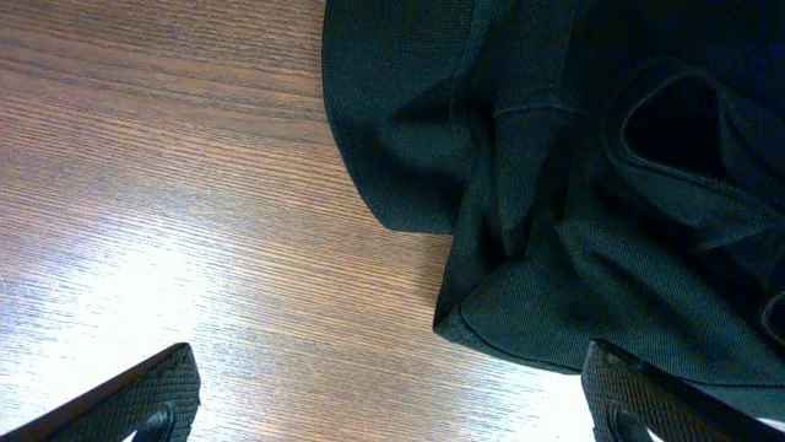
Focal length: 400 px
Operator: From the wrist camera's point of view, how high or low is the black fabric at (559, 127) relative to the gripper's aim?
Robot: 4 cm up
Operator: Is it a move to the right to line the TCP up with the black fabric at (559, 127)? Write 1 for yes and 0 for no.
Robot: 1
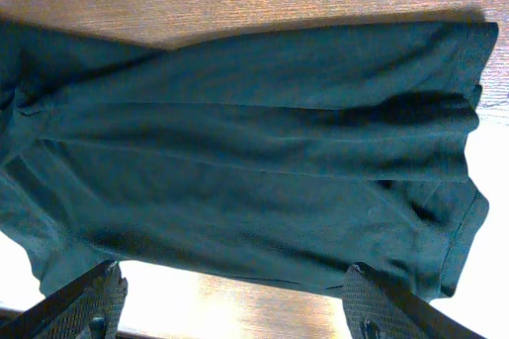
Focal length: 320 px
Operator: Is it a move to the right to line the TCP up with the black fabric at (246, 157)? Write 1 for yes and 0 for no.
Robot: 1
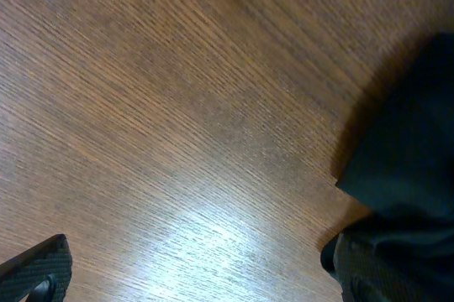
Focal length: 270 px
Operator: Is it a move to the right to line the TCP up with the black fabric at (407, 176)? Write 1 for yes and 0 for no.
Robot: 1
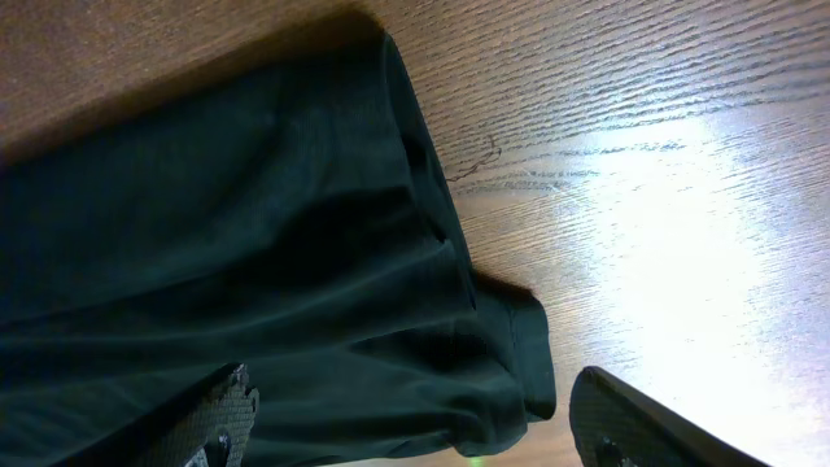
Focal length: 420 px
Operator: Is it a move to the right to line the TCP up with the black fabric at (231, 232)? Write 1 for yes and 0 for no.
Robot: 0
